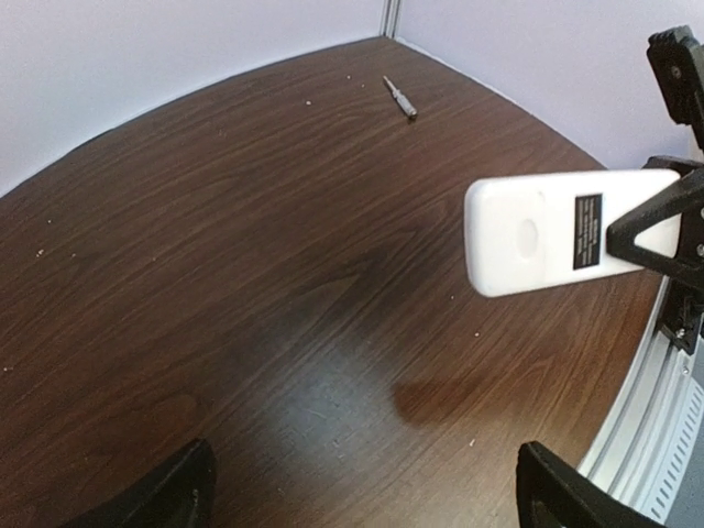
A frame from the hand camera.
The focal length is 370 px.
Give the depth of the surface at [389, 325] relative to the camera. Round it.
0.32 m
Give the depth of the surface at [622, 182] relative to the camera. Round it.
0.14 m
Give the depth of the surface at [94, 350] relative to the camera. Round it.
0.27 m
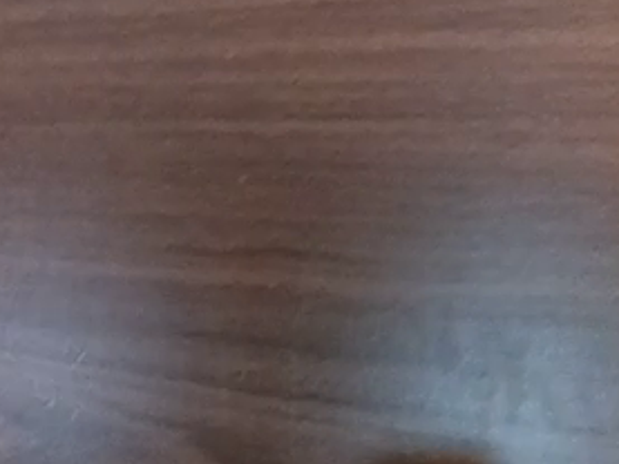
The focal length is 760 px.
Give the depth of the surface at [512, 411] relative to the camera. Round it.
0.18 m
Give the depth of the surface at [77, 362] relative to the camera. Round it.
0.21 m
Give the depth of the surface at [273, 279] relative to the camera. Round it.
0.20 m
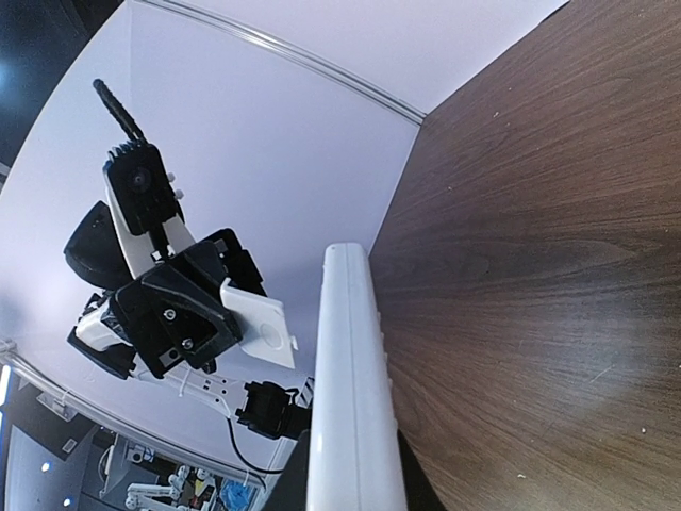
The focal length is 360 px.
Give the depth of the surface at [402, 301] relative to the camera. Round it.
0.54 m
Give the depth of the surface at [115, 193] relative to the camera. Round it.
0.18 m
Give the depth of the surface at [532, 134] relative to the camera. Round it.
0.38 m
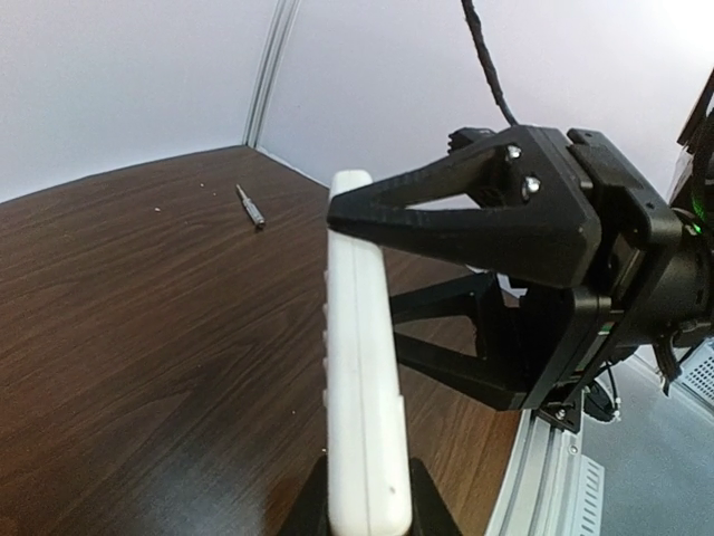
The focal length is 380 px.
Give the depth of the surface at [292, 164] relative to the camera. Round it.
0.80 m
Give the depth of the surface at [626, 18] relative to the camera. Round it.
0.39 m
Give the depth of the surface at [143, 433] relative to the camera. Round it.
0.23 m
